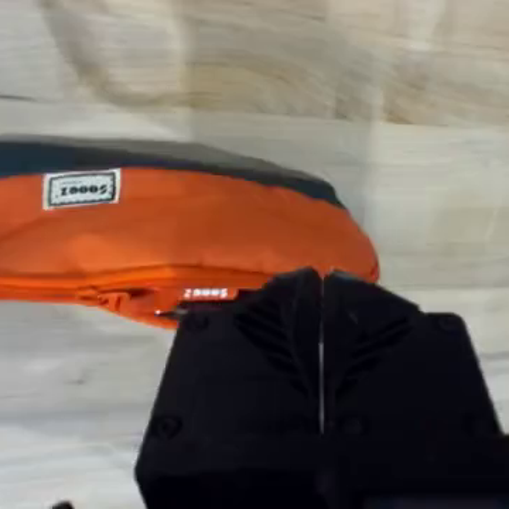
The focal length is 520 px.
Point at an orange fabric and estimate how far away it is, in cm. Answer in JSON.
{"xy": [201, 231], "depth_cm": 25.3}
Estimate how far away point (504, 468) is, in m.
0.095
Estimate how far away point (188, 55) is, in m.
0.282
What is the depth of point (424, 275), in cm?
41.1
